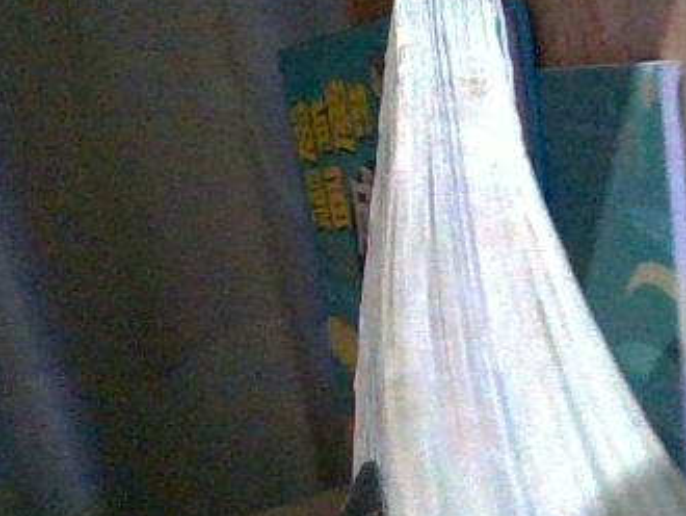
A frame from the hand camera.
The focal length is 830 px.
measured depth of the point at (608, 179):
22.7 cm
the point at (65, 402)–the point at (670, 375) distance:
41.3 cm
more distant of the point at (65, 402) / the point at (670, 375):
the point at (65, 402)
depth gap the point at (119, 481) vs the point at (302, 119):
14.6 cm
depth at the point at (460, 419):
7.4 cm
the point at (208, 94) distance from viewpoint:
52.3 cm
